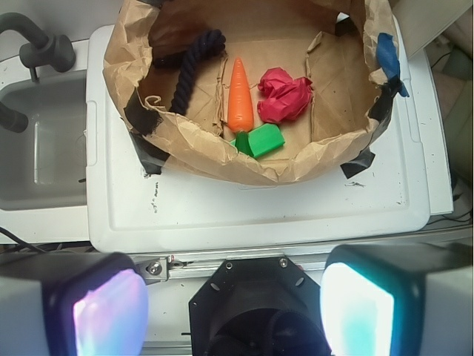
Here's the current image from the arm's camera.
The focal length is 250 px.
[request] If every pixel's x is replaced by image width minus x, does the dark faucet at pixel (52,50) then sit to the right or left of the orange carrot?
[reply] right
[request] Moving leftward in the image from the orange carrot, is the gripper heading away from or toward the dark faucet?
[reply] toward
